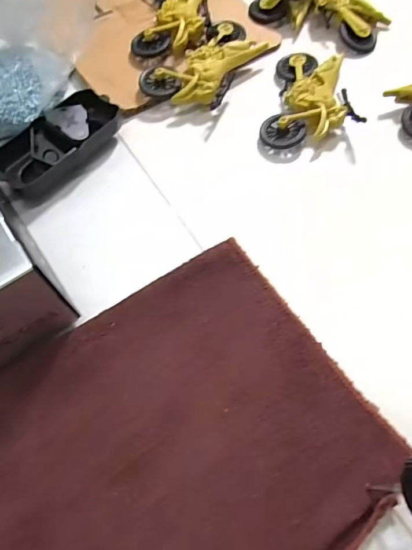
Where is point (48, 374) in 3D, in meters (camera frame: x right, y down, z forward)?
(-0.101, 0.064, 0.263)

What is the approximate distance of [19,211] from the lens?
33.3 centimetres

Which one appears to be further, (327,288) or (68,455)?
(327,288)

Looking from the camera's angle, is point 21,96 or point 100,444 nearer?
point 100,444

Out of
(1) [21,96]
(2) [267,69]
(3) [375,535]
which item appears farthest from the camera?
(2) [267,69]

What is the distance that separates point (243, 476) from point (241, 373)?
5.7 centimetres

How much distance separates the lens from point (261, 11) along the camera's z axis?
41.3 cm

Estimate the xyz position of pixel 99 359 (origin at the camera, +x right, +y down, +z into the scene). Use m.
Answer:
(-0.069, 0.055, 0.266)

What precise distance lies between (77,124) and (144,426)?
0.247 m

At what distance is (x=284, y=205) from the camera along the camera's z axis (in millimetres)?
349

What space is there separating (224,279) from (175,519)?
5.72 inches

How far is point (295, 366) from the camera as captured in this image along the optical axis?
10.07 inches

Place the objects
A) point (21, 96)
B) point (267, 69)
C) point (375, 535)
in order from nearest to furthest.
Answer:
point (375, 535)
point (21, 96)
point (267, 69)

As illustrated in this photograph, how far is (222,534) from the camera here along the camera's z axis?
0.719 ft

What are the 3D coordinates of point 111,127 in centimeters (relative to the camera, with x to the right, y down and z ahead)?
(-7.9, -12.3, 34.2)

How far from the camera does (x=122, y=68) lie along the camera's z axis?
395 millimetres

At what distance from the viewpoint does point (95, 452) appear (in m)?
0.240

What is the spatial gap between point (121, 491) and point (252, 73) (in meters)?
0.364

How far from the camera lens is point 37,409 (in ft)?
0.830

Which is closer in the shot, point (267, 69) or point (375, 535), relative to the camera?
point (375, 535)

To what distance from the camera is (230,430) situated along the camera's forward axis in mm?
243

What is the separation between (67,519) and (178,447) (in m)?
0.071

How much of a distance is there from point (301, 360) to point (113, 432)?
4.83 inches
